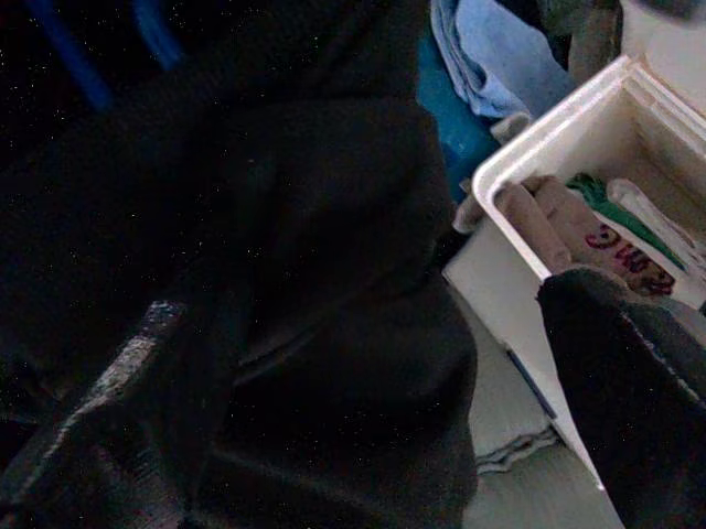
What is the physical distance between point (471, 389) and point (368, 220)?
6.3 centimetres

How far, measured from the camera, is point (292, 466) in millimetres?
109

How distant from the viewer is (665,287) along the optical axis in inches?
19.36

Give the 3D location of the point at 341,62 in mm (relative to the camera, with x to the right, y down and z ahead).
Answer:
(-3, -42, 95)

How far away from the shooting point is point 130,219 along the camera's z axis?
3.71 inches

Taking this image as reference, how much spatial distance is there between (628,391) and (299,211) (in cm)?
6.9

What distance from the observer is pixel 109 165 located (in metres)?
0.09

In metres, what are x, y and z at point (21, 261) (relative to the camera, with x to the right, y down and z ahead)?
(-0.066, 0.000, 0.089)

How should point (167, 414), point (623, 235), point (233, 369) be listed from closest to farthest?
point (167, 414), point (233, 369), point (623, 235)

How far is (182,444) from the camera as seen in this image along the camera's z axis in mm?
67

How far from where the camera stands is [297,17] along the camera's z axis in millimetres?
88

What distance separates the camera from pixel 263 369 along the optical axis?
10.9 centimetres

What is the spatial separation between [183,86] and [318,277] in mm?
48

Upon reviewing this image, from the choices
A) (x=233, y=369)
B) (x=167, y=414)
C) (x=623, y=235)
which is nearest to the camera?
(x=167, y=414)

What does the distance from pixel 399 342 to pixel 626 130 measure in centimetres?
57.7

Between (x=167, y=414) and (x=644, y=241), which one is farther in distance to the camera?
(x=644, y=241)

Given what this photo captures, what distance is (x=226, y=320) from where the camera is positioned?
8.0 centimetres

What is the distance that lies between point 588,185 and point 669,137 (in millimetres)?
98

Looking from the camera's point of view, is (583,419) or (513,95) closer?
(583,419)

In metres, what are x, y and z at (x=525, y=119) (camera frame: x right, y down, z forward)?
(0.203, -0.165, 0.526)

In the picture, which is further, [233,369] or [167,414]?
[233,369]

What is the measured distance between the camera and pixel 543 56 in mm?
581
